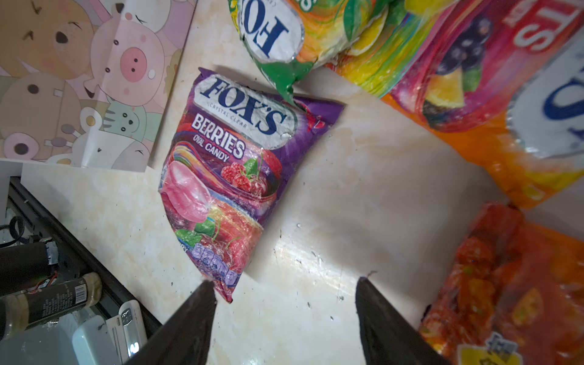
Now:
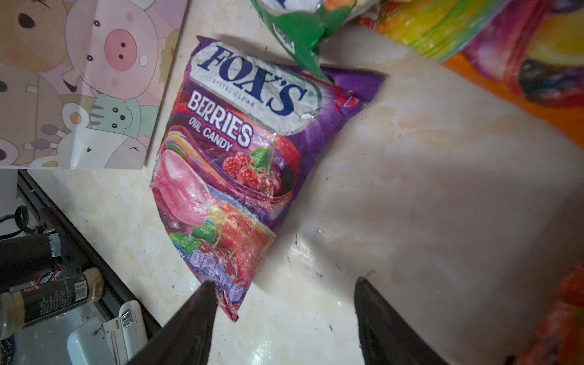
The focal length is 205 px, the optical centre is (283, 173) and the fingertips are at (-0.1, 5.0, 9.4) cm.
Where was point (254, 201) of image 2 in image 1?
[246, 200]
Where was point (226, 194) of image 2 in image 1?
[224, 195]
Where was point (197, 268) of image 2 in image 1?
[198, 259]
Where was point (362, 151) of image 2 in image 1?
[330, 161]
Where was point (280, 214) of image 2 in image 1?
[266, 211]
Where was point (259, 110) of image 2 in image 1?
[250, 130]
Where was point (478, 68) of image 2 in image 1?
[400, 104]
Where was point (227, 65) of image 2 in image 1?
[225, 94]
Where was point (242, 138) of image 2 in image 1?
[236, 151]
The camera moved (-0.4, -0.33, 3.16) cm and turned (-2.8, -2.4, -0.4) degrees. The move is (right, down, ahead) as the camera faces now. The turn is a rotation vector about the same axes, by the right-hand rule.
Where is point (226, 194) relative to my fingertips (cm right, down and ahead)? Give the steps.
In image 1: (224, 195)
Lens distortion: small, but non-square pixels can throw off triangulation
Estimated depth ≈ 11.4 cm
Right of the camera = (x - centre x) · depth / focal length = (226 - 283) · 11.4 / 205 = -3.2 cm
Down from the camera = (y - centre y) · depth / focal length = (194 - 173) · 11.4 / 205 = 1.2 cm
From the fingertips = (right, down, depth) - fingertips = (-3.2, 1.2, 11.4) - (-0.1, 5.0, 9.4) = (-3.1, -3.8, 2.0) cm
Between the fingers? no
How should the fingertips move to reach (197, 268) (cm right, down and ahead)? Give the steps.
In image 1: (198, 259)
Lens distortion: small
With the camera's turn undone = (198, 259) rotated by (2.8, 2.4, 0.4) degrees = (209, 246)
Parallax in y = 246 - 268 = -22 px
Pixels from centre = 246 - 173 = 73 px
Depth = (focal length · move down - pixels from centre · move ahead) / parallax = (205 · (-0.33) - 73 · 3.16) / (-22) = (-67.65 - 230.68) / (-22) = -298.33 / (-22) = 13.6 cm
Right of the camera ≈ -5.7 cm
Down from the camera ≈ 5.9 cm
From the fingertips = (right, down, depth) - fingertips = (-5.7, 5.9, 13.6) - (-0.1, 5.0, 9.4) = (-5.6, 0.9, 4.2) cm
Between the fingers? no
